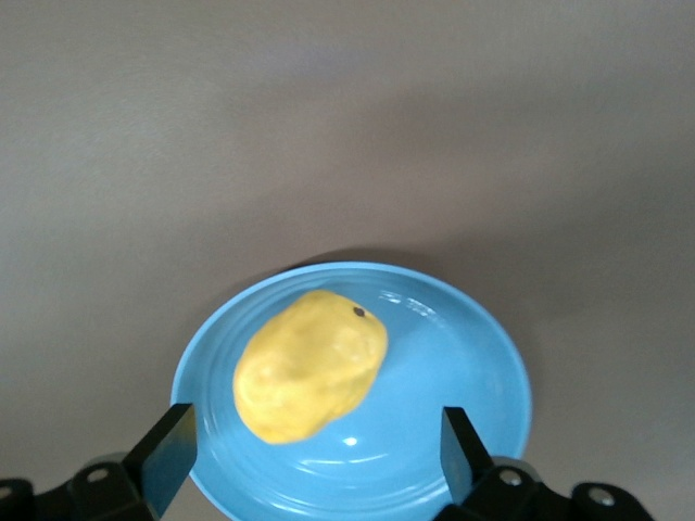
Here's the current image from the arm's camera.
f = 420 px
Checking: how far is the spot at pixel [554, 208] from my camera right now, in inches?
Approximately 8.4in.
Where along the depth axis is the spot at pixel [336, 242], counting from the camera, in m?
The camera is 0.219m from the spot at pixel [336, 242].
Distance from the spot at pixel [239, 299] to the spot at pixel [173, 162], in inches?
I'd say 3.0in.
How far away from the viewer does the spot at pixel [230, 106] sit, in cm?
Around 19.8cm.
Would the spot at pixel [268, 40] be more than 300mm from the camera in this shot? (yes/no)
No
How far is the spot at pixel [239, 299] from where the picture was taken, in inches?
7.9in.
